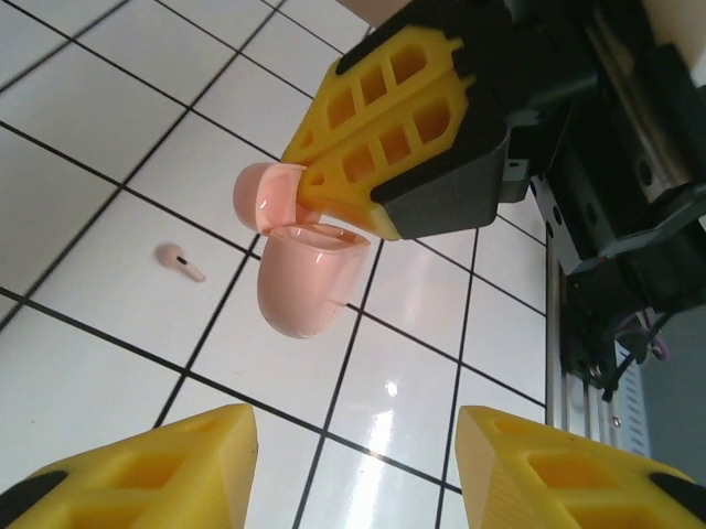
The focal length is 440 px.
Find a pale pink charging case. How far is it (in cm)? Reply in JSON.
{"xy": [312, 261], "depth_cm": 11.0}
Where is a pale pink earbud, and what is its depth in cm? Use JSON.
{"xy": [170, 254], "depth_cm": 30.0}
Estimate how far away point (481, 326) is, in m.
0.407
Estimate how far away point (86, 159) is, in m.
0.305
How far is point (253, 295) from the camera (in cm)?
31.7
